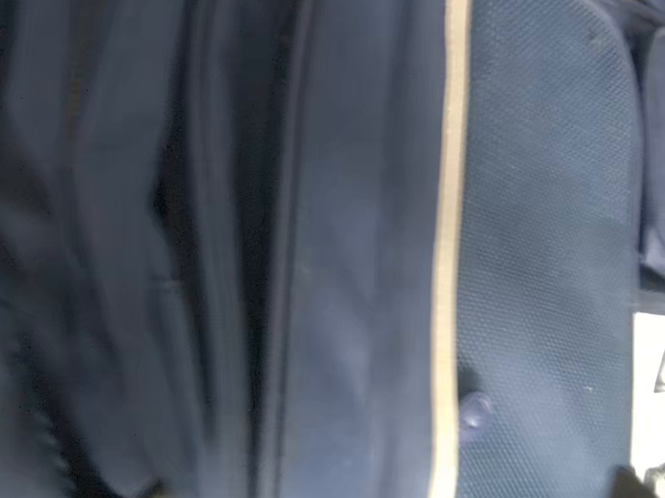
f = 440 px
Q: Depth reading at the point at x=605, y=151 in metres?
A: about 0.160 m
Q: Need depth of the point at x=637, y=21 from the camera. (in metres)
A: about 0.184 m
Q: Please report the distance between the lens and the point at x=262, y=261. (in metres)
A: about 0.115 m
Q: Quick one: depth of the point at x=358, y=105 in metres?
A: about 0.126 m
